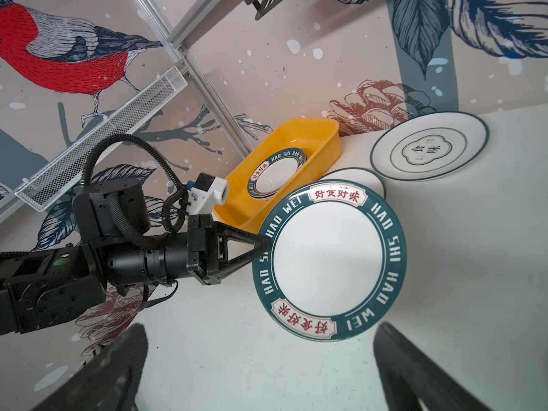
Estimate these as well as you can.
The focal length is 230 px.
depth reading for the point at (399, 119) (inches): 21.4
depth reading for the point at (202, 398) (inches): 14.3
depth reading for the point at (182, 50) (inches): 26.9
depth reading for the point at (85, 18) (inches): 21.2
depth reading for the point at (142, 155) (inches): 25.6
